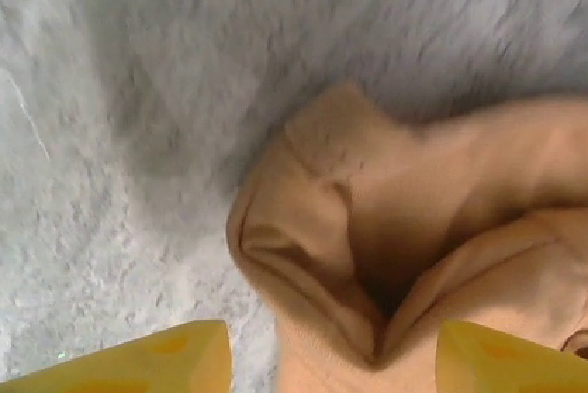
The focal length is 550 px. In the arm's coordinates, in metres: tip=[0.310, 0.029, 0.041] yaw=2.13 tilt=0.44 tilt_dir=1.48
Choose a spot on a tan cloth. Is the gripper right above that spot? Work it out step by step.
Tan cloth: pixel (585, 227)
Spot straight below the gripper: (298, 277)
Offset right in the image ≈ 0.070 m
Offset up in the image ≈ -0.013 m (measured parallel to the ground, though from here the point appears above the landing spot)
Image right, in the arm's axes = (cos(yaw), sin(yaw)) = (cos(2.13), sin(2.13)) = (-0.531, 0.848)
Image up, in the arm's axes = (-sin(yaw), cos(yaw)) = (-0.848, -0.531)
Move = offset right × image right + offset up × image up = 0.070 × (-0.531, 0.848) + (-0.013) × (-0.848, -0.531) = (-0.026, 0.066) m
New position = tip + move = (0.310, 0.029) + (-0.026, 0.066) = (0.284, 0.095) m
Distance to move = √((-0.026)² + 0.066²) = 0.071 m
Lined up (within 0.02 m)? 0.071 ≥ 0.02, so no
